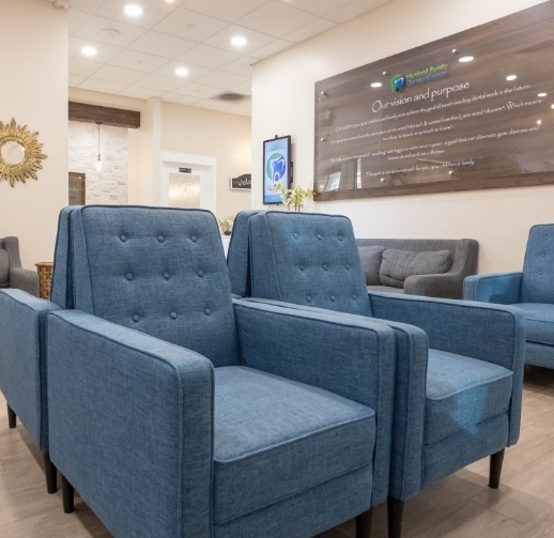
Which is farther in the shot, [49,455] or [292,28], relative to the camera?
[292,28]

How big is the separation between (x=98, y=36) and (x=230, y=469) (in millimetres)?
5690

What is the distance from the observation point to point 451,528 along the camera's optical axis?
1.49 metres

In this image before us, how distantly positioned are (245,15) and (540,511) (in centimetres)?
479

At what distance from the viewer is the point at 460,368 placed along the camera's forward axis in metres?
1.60

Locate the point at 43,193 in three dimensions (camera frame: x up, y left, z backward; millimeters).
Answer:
(728, 2241, -4882)

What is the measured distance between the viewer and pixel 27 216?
15.8 feet

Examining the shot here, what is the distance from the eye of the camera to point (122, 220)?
5.53 ft

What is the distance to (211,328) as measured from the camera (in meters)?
1.74

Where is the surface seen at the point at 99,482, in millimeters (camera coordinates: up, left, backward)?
(-527, 435, -1236)

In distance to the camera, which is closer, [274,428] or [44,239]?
[274,428]

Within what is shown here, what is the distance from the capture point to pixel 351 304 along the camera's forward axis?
6.79 feet

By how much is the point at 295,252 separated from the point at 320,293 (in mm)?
192

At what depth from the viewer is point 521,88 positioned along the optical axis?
11.8ft

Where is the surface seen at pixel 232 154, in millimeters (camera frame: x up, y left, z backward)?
(1966, 759, -8672)

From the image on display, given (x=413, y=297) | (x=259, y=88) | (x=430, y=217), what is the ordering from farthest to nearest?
1. (x=259, y=88)
2. (x=430, y=217)
3. (x=413, y=297)

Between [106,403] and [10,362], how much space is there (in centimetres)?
107

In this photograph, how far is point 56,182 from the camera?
494cm

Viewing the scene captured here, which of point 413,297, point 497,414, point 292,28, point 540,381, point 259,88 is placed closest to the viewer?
point 497,414

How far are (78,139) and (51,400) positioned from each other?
7.34 meters

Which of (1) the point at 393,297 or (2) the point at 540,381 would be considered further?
(2) the point at 540,381

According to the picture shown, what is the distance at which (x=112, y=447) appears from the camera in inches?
45.7

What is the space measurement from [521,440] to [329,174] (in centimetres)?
359
